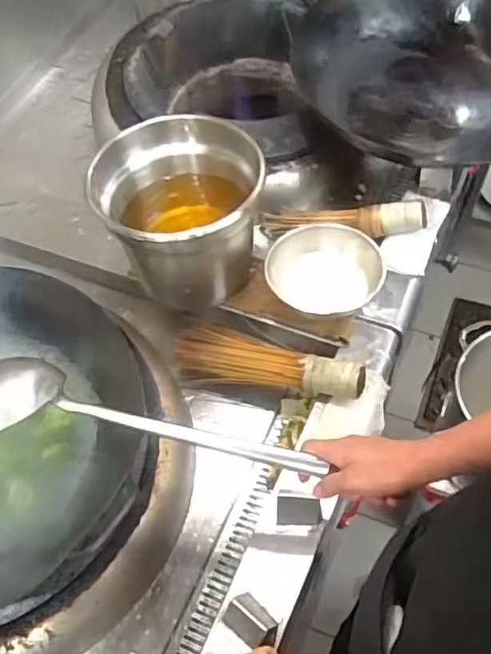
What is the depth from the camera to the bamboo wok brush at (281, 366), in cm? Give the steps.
Opposite edges: (174, 348), (366, 377)
Real size across the line of sight: about 27.7 cm
Size in pixels = sqrt((366 - 174)^2 + (377 - 348)^2) = 194 px
Focal length: about 600 px
Distance from the camera = focal length * real size / size in pixels = 600 * 27.7 / 194 = 85.7 cm
